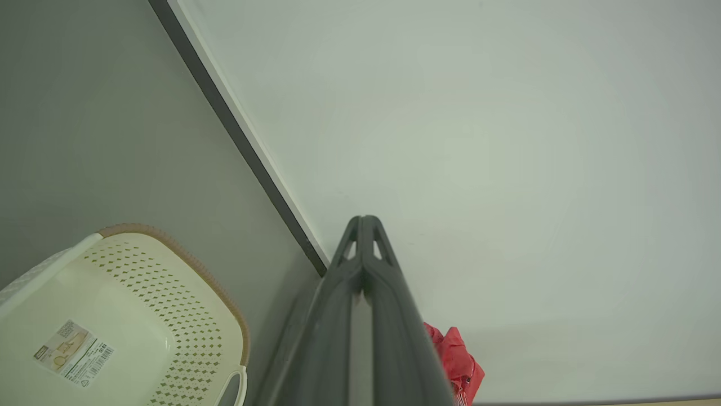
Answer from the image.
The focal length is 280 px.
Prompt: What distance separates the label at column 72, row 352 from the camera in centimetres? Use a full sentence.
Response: The label at column 72, row 352 lies at roughly 33.8cm from the camera.

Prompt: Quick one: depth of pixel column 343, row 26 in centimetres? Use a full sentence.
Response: Measured from the camera, pixel column 343, row 26 is 51.6cm away.

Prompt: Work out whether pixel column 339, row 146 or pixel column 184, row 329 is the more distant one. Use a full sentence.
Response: Measured from the camera, the farther of pixel column 339, row 146 and pixel column 184, row 329 is pixel column 339, row 146.

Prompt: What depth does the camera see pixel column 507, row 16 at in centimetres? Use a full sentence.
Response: In this image, the depth of pixel column 507, row 16 is roughly 47.9cm.

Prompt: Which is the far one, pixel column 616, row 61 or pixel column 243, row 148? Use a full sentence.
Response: Of pixel column 616, row 61 and pixel column 243, row 148, the camera is farther from pixel column 243, row 148.

